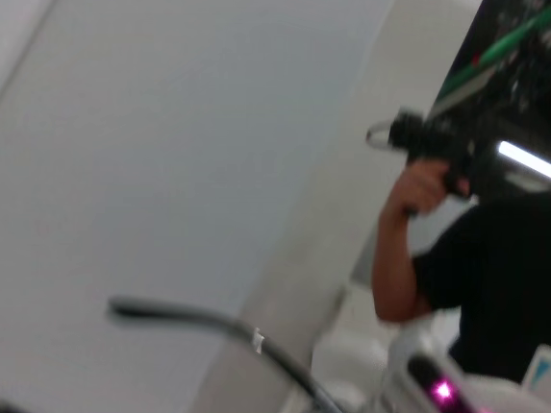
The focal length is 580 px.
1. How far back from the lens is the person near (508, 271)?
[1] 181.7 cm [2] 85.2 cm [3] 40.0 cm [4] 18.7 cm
2
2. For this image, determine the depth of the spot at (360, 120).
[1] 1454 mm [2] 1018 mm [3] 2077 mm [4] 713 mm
1
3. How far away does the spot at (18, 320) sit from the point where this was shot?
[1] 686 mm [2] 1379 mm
1
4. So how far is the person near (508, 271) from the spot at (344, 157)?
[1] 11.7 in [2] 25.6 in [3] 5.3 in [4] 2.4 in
2
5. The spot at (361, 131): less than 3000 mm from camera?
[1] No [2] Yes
2
